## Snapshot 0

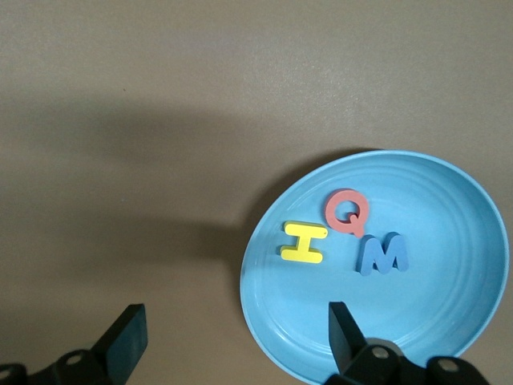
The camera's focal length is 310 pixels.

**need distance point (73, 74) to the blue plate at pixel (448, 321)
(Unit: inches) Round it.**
13 in

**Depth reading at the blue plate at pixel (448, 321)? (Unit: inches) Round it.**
10 in

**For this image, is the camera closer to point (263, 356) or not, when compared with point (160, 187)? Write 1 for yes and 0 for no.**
0

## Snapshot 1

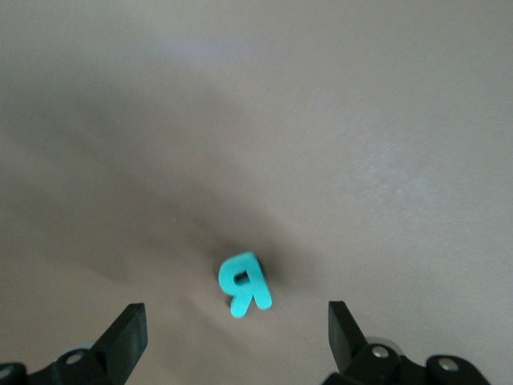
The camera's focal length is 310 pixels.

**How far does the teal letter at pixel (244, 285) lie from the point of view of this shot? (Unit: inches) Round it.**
7 in

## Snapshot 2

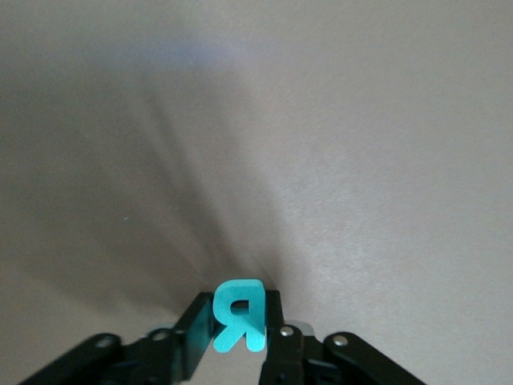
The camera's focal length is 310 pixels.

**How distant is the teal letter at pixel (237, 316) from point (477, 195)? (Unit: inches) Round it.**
5 in

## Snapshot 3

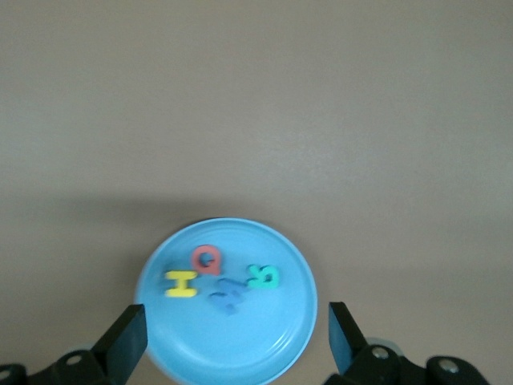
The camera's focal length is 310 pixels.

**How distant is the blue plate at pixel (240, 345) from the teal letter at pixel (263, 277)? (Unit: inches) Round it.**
3 in

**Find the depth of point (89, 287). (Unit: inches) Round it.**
14 in

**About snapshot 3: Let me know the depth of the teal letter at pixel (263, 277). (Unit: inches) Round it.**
14 in

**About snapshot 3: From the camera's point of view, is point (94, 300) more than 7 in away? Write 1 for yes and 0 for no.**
1

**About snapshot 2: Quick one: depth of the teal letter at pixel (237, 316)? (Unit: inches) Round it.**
6 in

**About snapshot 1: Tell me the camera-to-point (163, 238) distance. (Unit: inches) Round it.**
7 in

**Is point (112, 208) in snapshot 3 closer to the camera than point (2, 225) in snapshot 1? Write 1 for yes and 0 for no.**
0

